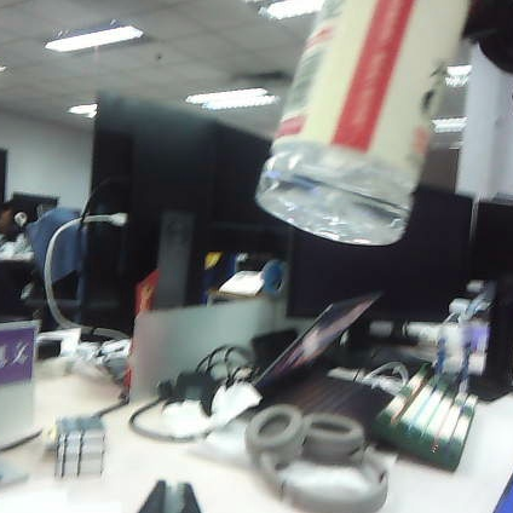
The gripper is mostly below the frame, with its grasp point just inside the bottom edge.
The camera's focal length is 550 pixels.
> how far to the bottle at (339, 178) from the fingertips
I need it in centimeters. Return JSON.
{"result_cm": 14.8}
